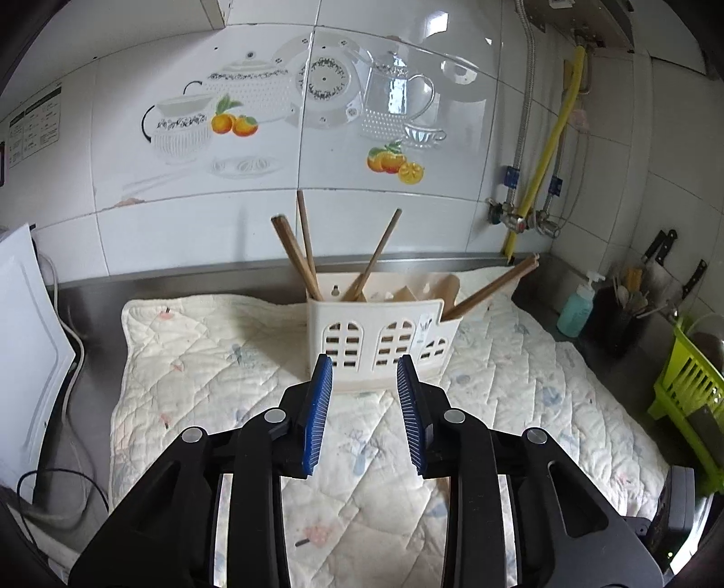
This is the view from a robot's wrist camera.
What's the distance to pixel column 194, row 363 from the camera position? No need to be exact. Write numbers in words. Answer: Thirty-four centimetres
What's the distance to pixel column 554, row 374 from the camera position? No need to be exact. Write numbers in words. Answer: Forty centimetres
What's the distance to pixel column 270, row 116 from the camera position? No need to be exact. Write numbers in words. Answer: Thirty centimetres
